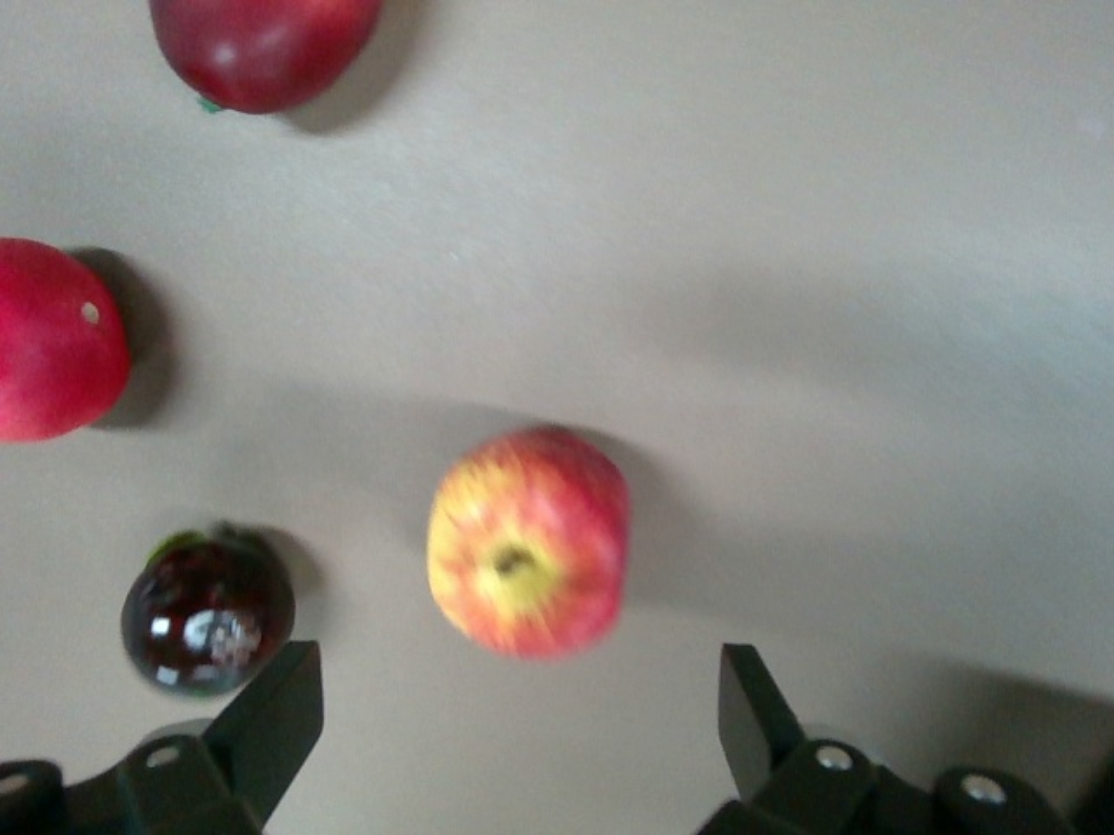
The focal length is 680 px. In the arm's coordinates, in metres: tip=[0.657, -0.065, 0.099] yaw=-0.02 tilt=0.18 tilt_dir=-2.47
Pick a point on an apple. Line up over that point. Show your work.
Apple: at (531, 512)
Going straight down, the gripper lands at: (547, 602)
Error right in the picture ≈ -0.005 m
Error up in the picture ≈ 0.029 m
Picture right, in the arm's axes = (cos(yaw), sin(yaw)) = (cos(-0.02), sin(-0.02)) = (1.000, -0.020)
Picture up, in the arm's axes = (-sin(yaw), cos(yaw)) = (0.020, 1.000)
Move = error right * picture right + error up * picture up = -0.005 * (1.000, -0.020) + 0.029 * (0.020, 1.000) = (-0.004, 0.029) m
New position = tip + move = (0.657, -0.065) + (-0.004, 0.029) = (0.653, -0.036) m
Distance to move = sqrt((-0.004)^2 + 0.029^2) = 0.029 m
Already lined up (within 0.02 m)? 0.029 >= 0.02, so no
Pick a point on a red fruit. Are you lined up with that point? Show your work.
Red fruit: at (63, 347)
Going straight down, the gripper lands at: (547, 602)
Error right in the picture ≈ -0.171 m
Error up in the picture ≈ 0.077 m
Picture right, in the arm's axes = (cos(yaw), sin(yaw)) = (cos(-0.02), sin(-0.02)) = (1.000, -0.020)
Picture up, in the arm's axes = (-sin(yaw), cos(yaw)) = (0.020, 1.000)
Move = error right * picture right + error up * picture up = -0.171 * (1.000, -0.020) + 0.077 * (0.020, 1.000) = (-0.169, 0.080) m
New position = tip + move = (0.657, -0.065) + (-0.169, 0.080) = (0.488, 0.015) m
Distance to move = sqrt((-0.169)^2 + 0.080^2) = 0.187 m
Lined up (within 0.02 m)? 0.187 >= 0.02, so no
